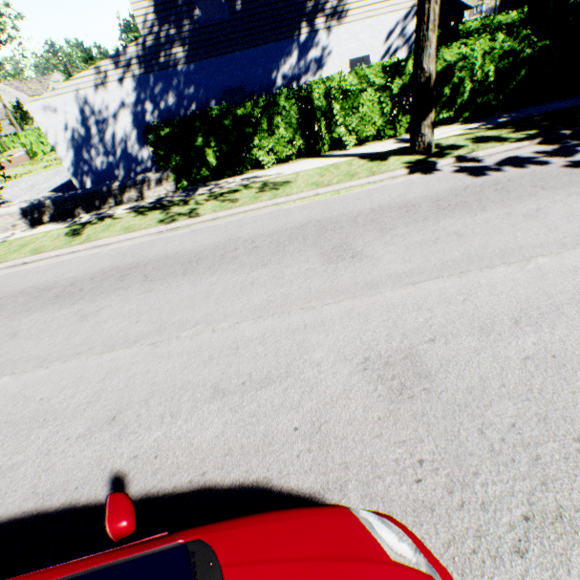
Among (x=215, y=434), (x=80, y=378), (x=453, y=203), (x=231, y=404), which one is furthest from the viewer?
(x=453, y=203)

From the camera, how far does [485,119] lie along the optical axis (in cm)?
1023

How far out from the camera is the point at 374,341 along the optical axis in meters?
3.76

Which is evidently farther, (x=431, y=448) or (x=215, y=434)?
(x=215, y=434)

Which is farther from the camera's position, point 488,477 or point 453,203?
point 453,203

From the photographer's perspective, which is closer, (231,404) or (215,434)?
(215,434)

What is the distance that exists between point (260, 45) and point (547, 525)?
14.2m

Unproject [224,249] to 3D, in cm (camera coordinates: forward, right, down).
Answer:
(654, -142, -85)

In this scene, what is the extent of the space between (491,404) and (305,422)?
1.78 meters

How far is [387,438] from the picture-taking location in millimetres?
2828

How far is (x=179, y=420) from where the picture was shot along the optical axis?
133 inches

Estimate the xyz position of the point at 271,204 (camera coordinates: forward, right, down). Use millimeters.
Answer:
(8015, -480, -2241)

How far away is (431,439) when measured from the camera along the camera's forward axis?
2753 mm

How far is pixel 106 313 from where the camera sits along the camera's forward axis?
17.7ft

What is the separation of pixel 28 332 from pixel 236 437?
4803 millimetres

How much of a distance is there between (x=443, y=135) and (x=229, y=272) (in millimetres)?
8554

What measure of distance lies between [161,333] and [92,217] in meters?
7.71

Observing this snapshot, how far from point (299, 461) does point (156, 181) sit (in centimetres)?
1007

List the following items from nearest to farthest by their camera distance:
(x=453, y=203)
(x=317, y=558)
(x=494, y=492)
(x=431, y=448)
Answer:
(x=317, y=558) → (x=494, y=492) → (x=431, y=448) → (x=453, y=203)

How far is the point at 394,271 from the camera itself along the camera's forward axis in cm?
480

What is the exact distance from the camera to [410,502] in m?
2.41

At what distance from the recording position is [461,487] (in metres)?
2.43

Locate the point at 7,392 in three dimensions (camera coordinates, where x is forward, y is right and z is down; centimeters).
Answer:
(427, -401, 145)
